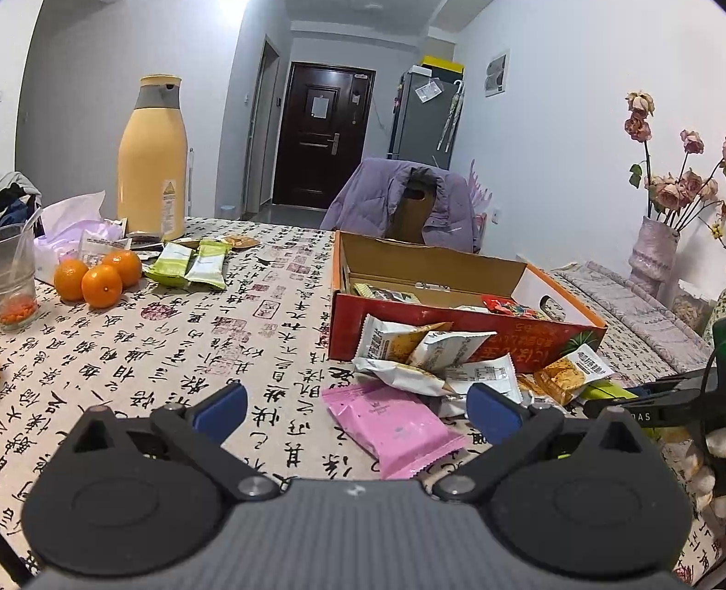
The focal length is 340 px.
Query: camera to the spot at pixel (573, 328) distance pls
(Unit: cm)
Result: 33.1cm
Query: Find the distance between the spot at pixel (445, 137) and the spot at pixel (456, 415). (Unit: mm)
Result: 3181mm
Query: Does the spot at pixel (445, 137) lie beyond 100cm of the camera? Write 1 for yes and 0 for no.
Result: 1
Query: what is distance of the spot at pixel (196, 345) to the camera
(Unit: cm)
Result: 30.8cm
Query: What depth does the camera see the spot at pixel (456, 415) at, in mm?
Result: 279mm
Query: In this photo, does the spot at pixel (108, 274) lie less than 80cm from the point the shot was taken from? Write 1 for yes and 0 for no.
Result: 1
